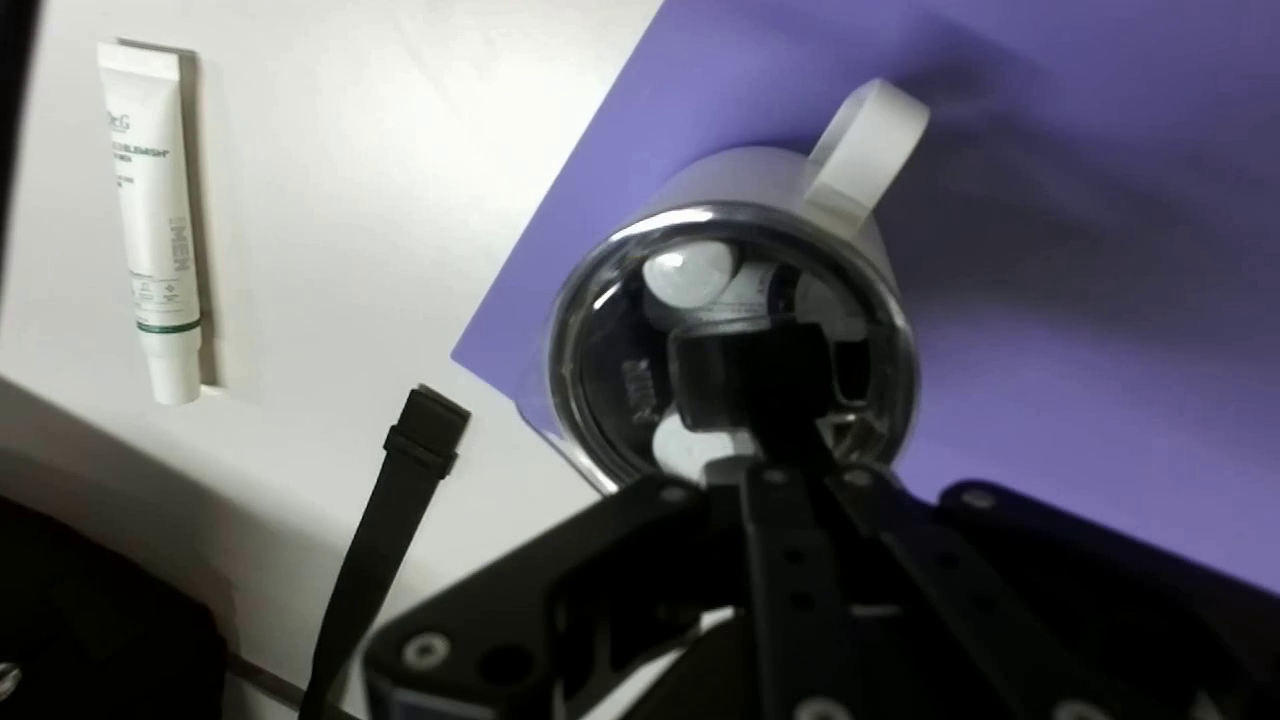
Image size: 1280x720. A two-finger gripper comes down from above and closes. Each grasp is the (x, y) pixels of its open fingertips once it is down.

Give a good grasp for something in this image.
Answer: [[116, 249], [234, 230]]

